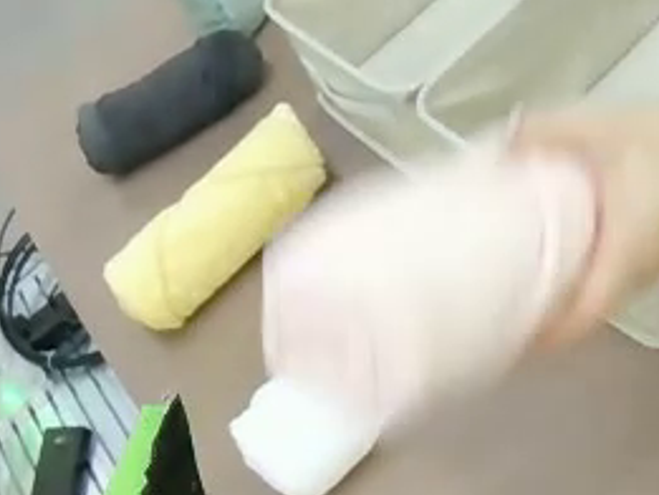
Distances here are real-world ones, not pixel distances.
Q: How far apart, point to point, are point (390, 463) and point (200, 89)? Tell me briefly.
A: My estimate is 437 mm.
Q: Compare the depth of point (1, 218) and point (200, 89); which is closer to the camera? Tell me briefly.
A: Point (200, 89) is closest.
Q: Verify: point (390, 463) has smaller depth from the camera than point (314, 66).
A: yes
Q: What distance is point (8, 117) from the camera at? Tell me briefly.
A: It's about 1140 mm away.
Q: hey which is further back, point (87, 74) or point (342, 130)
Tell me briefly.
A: It's point (87, 74).
